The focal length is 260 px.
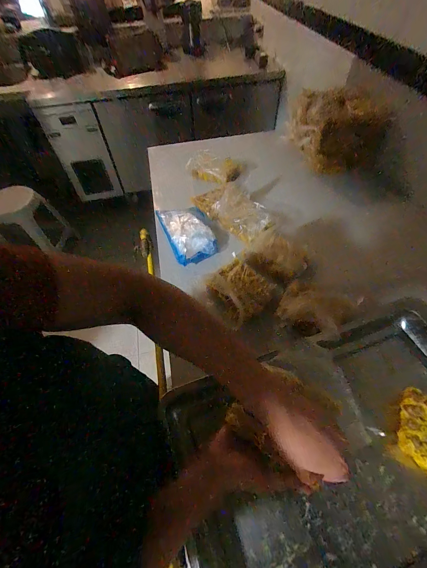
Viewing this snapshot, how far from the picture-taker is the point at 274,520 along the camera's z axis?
0.412 m

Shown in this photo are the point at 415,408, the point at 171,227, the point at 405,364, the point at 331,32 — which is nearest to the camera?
the point at 415,408

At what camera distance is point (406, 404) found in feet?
1.549

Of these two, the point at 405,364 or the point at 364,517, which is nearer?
the point at 364,517

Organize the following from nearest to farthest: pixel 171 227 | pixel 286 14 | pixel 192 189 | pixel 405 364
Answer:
pixel 405 364 < pixel 171 227 < pixel 192 189 < pixel 286 14

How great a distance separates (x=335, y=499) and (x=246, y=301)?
0.381 metres

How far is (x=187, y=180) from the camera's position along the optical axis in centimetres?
95.0

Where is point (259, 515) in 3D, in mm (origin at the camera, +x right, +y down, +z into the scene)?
(74, 376, 416)

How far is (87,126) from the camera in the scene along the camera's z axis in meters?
0.409

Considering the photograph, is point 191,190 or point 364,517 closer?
point 364,517

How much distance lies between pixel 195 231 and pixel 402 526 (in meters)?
0.701

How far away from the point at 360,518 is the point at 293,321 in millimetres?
330

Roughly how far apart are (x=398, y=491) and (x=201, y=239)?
2.095ft

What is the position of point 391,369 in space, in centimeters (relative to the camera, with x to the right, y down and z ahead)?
(39.7, 19.2, 57.3)

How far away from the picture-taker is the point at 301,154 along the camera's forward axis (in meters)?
0.919

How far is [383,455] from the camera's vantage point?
0.452m

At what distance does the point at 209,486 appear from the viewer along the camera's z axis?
1.348 ft

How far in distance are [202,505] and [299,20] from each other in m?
1.720

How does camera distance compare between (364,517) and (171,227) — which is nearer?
(364,517)

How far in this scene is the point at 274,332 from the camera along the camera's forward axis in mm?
560

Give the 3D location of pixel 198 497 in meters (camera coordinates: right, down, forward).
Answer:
(-0.023, 0.341, 0.408)

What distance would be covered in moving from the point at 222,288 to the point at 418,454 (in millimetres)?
463

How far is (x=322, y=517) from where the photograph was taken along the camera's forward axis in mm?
407
